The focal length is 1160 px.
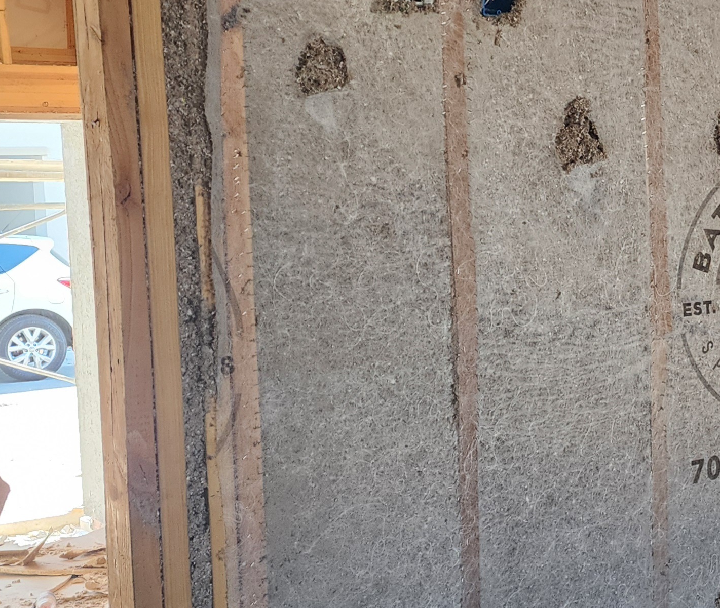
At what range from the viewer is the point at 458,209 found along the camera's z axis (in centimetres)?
190

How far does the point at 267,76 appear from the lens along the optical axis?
5.63 ft

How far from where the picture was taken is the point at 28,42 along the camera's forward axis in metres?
5.81

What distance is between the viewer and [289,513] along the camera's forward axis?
1738 mm

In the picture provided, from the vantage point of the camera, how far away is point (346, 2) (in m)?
1.78

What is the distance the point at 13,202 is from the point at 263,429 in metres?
17.6

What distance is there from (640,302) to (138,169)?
0.96m

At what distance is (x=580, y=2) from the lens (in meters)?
2.02

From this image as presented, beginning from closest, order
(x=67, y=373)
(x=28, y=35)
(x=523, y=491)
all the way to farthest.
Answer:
(x=523, y=491), (x=28, y=35), (x=67, y=373)

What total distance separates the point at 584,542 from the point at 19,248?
13.1 metres

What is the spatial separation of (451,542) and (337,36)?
819 mm

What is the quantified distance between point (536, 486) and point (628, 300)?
390mm

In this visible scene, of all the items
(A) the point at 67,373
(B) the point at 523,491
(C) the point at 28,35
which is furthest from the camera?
(A) the point at 67,373

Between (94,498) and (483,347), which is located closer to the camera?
(483,347)

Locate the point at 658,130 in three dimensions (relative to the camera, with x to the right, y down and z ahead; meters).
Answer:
(0.55, -0.32, 2.12)

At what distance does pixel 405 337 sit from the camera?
1.84 metres

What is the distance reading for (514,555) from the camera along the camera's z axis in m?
1.95

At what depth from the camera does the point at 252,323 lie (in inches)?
67.2

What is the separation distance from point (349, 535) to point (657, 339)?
730 mm

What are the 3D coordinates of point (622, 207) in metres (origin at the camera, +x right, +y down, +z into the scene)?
(0.48, -0.18, 2.07)

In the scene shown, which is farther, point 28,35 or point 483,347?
point 28,35

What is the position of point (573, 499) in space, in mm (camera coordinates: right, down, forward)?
(380, 349, 2016)
